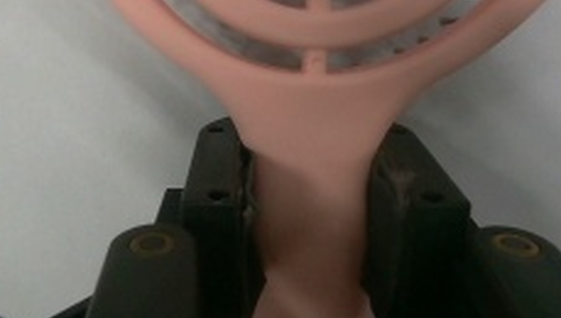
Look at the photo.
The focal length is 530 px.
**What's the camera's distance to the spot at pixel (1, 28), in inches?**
3.9 inches

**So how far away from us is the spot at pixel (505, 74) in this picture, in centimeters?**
10.9 centimeters

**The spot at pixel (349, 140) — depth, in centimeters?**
7.5 centimeters

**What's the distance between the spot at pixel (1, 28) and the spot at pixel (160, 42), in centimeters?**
5.1 centimeters

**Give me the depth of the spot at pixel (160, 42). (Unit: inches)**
2.6 inches

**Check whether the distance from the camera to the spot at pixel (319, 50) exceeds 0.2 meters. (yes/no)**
No

